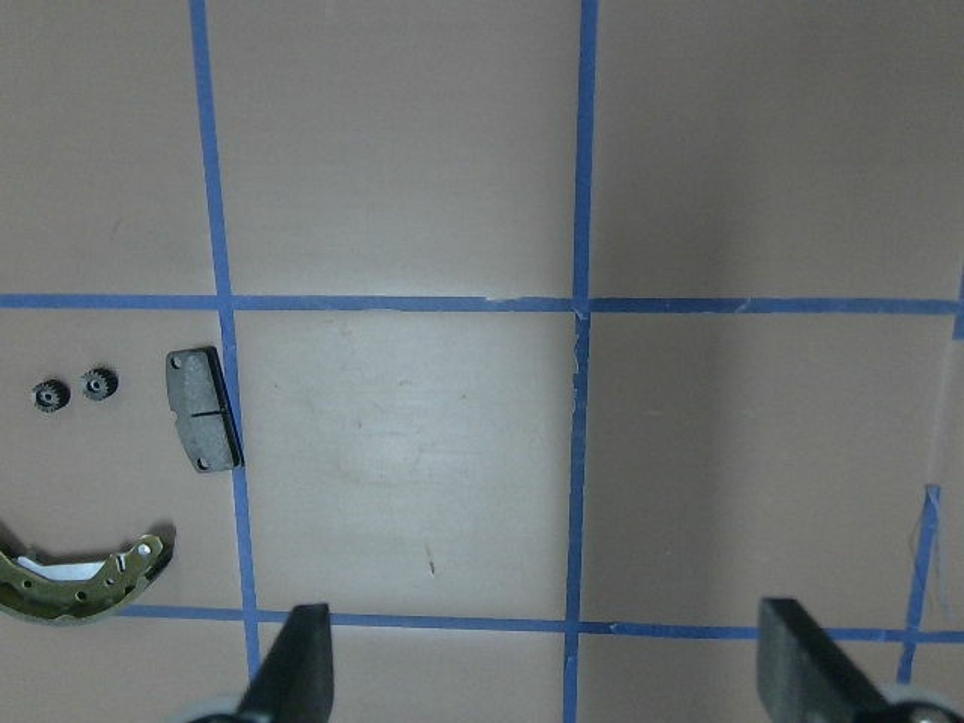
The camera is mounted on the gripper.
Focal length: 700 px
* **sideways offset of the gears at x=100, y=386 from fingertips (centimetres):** left 28
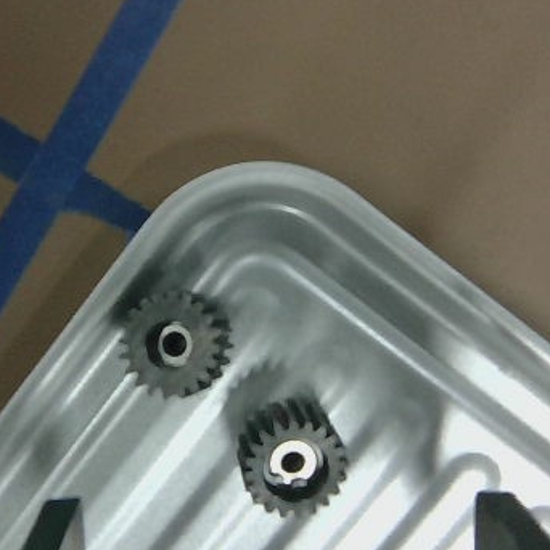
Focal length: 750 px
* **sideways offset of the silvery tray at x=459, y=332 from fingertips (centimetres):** right 4
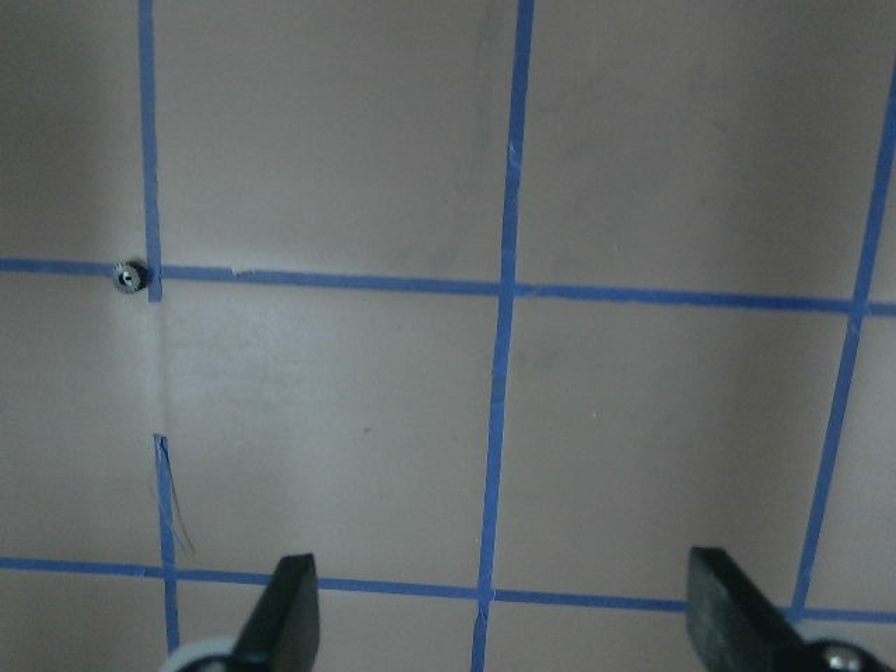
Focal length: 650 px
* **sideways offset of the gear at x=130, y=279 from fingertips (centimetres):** left 24
